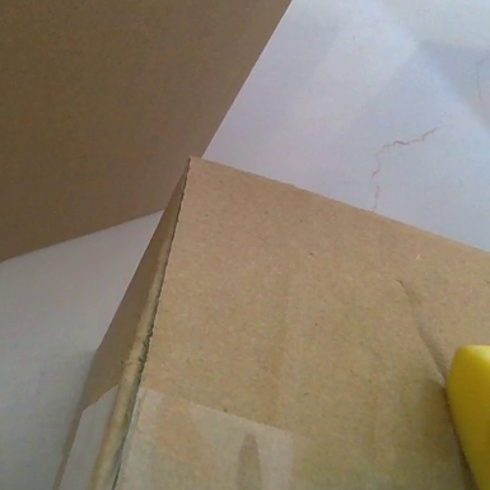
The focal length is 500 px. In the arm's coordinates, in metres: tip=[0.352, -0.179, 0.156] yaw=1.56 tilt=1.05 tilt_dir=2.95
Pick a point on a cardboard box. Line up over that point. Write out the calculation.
Cardboard box: at (287, 331)
Where the gripper would land: (198, 373)
Gap right in the image ≈ 0.013 m
Gap up in the image ≈ 0.006 m
Image right, in the arm's axes = (cos(yaw), sin(yaw)) = (cos(1.56), sin(1.56)) = (0.011, 1.000)
Image up, in the arm's axes = (-sin(yaw), cos(yaw)) = (-1.000, 0.011)
Move = gap right * image right + gap up * image up = 0.013 * (0.011, 1.000) + 0.006 * (-1.000, 0.011) = (-0.006, 0.013) m
Target = tip + move = (0.352, -0.179) + (-0.006, 0.013) = (0.346, -0.166) m
Length of the move = sqrt((-0.006)^2 + 0.013^2) = 0.014 m
Lined up to begin with (within 0.02 m)? 0.014 < 0.02, so yes
